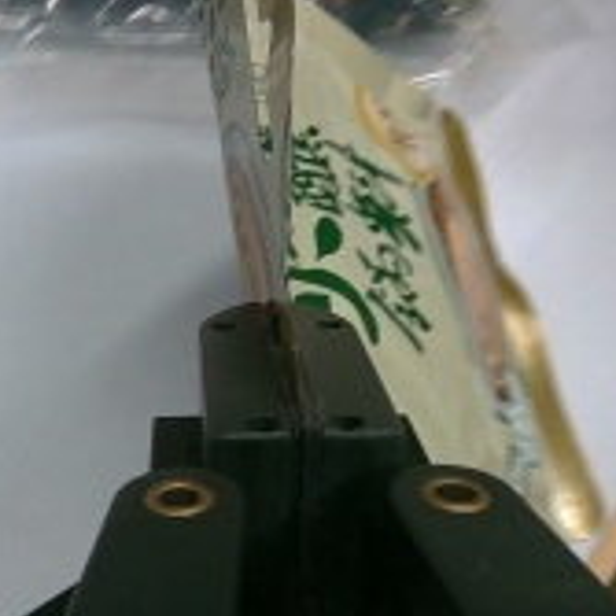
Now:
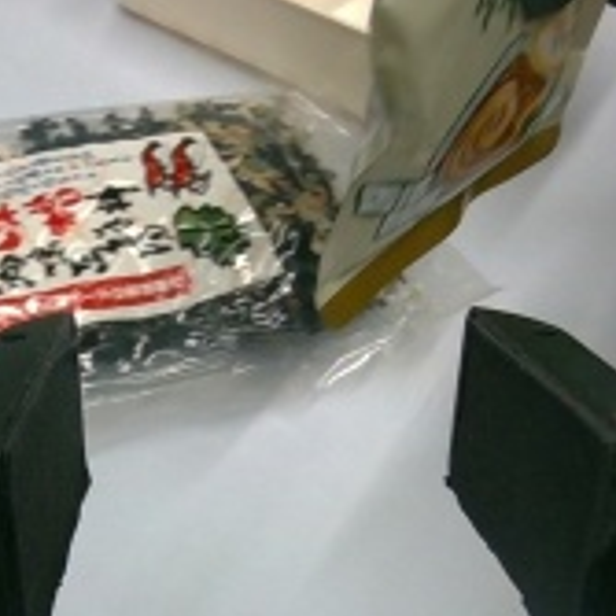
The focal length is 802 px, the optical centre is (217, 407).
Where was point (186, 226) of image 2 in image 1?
out of view
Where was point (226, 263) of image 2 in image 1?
out of view
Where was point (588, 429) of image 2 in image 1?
on the gripper
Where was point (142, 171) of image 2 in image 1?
out of view
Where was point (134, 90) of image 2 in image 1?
out of view
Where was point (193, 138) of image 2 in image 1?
out of view
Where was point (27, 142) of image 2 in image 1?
out of view
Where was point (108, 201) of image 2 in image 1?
out of view
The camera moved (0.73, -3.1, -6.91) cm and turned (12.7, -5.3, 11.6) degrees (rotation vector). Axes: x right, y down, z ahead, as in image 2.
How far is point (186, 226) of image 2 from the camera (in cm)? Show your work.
In image 1: out of view, so can't triangulate
Depth ≈ 32.2 cm
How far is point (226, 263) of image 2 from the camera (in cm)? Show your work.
In image 1: out of view, so can't triangulate
Depth ≈ 31.4 cm
